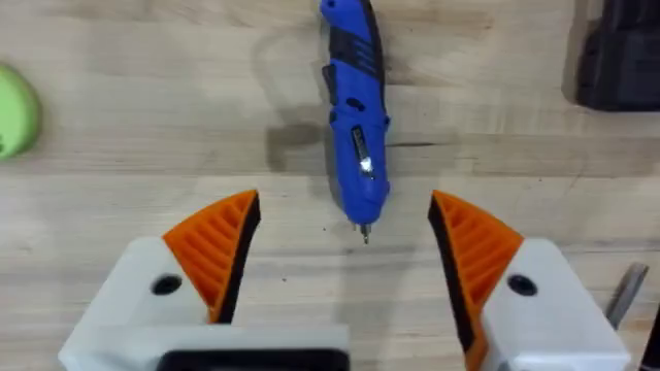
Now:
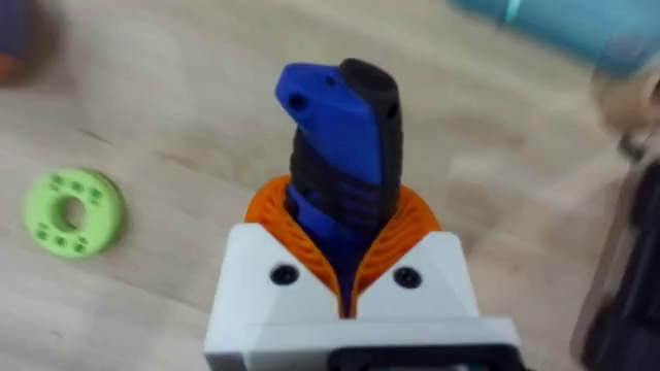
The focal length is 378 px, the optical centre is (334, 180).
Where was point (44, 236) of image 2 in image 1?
out of view
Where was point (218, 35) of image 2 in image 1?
out of view
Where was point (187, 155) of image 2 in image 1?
out of view
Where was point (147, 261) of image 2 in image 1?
[88, 141]
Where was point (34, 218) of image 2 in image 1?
out of view
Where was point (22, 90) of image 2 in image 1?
out of view
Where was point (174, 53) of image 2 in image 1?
out of view
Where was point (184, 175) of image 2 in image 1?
[81, 26]
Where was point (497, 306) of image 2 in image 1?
[480, 69]
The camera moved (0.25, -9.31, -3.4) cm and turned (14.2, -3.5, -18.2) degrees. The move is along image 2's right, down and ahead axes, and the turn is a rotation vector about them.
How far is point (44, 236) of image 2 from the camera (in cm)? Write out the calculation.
Match in image 1: out of view, so can't triangulate
Depth ≈ 36.0 cm
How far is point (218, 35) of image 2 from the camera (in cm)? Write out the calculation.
Match in image 1: out of view, so can't triangulate
Depth ≈ 35.9 cm
